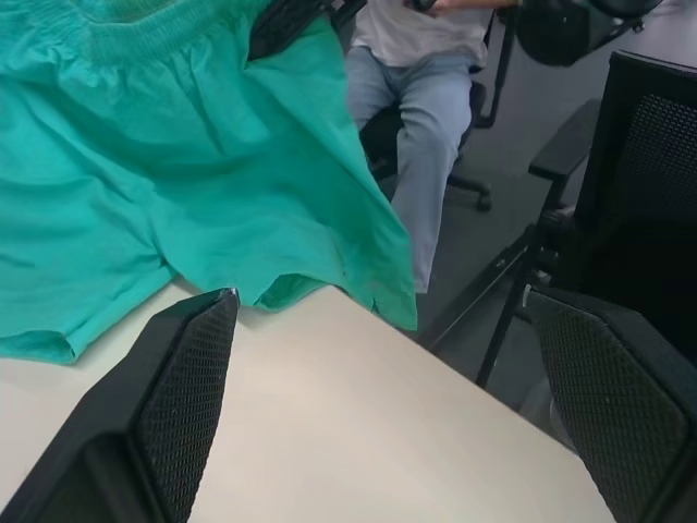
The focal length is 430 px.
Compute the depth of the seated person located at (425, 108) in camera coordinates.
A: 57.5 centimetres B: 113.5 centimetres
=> B
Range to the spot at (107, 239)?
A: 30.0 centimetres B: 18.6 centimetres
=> A
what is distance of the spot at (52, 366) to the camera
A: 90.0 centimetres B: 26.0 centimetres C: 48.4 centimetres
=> B
